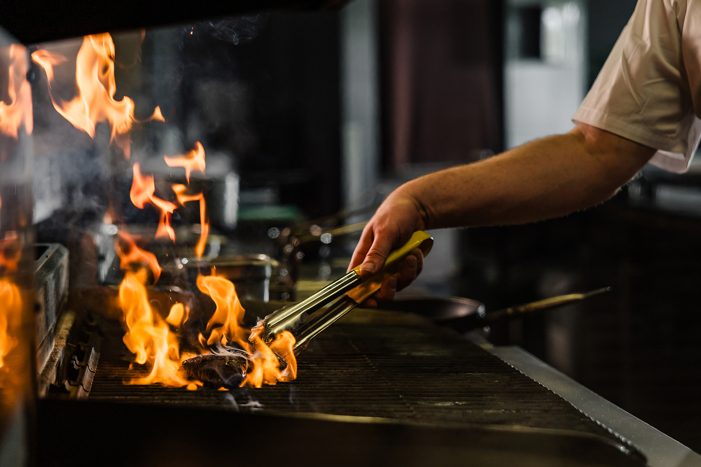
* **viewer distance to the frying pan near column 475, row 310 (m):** 1.42
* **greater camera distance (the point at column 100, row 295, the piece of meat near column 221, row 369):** point at column 100, row 295
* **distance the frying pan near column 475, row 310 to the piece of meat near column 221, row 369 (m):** 0.51
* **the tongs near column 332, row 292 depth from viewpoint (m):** 1.20
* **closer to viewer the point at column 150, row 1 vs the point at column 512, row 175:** point at column 150, row 1
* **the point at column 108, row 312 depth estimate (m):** 1.36
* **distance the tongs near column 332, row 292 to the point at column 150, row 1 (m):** 0.46
